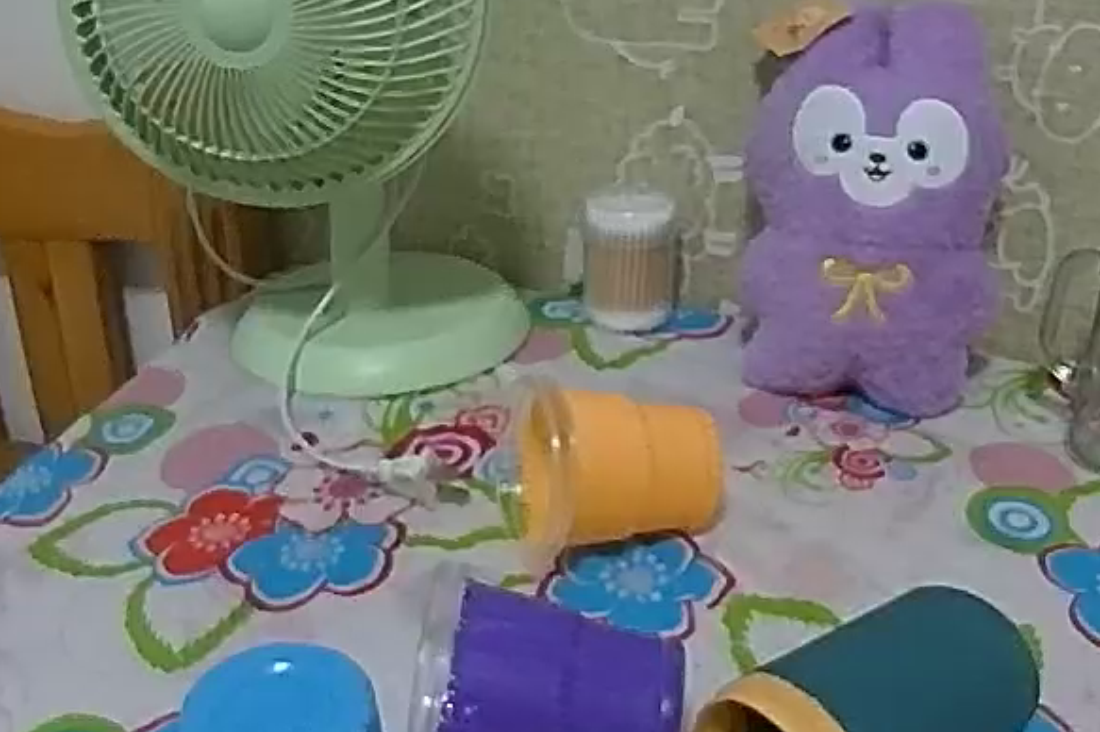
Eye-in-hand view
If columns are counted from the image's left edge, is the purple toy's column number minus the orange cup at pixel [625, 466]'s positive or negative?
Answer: Positive
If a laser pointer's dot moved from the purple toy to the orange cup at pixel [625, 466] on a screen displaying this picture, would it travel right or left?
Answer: Left
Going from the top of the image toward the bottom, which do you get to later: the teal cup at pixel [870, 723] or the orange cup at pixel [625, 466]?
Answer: The teal cup
